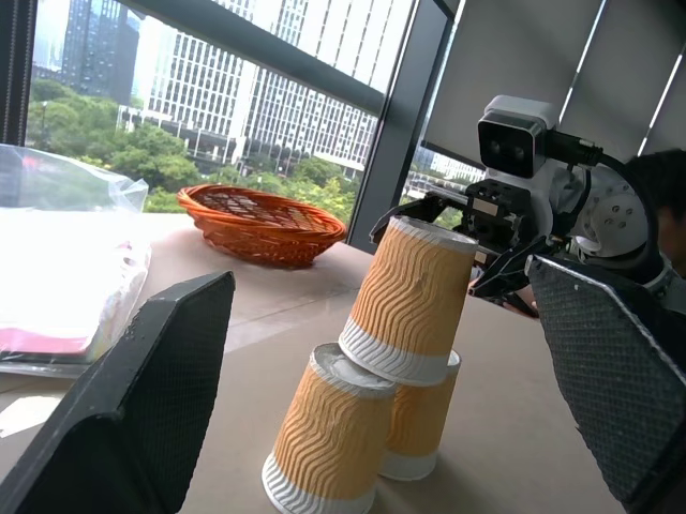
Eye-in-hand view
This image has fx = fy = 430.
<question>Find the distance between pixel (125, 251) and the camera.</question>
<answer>47.5 cm</answer>
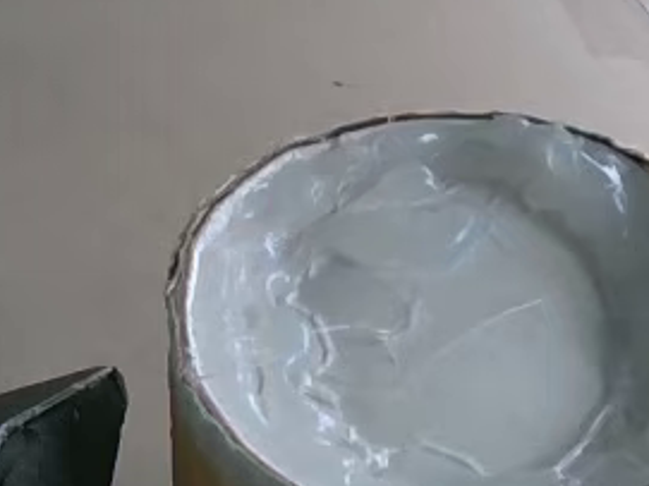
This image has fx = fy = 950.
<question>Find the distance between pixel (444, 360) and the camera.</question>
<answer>8.1 cm</answer>
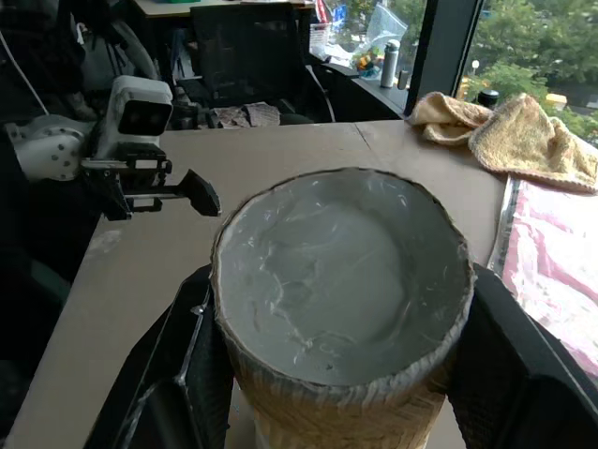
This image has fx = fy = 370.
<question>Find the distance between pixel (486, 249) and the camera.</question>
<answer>41.2 cm</answer>
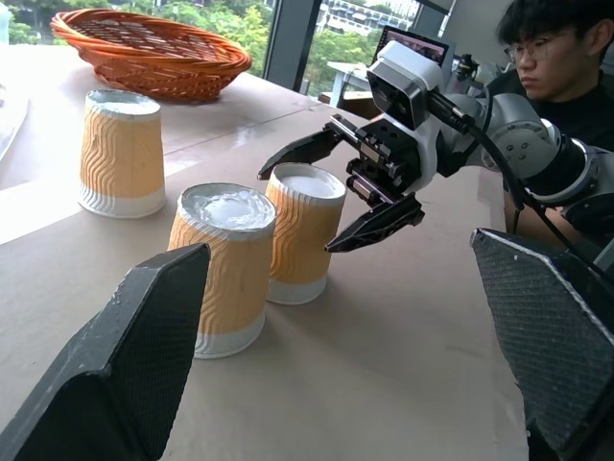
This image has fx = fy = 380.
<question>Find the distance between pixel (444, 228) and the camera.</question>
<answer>43.9 cm</answer>
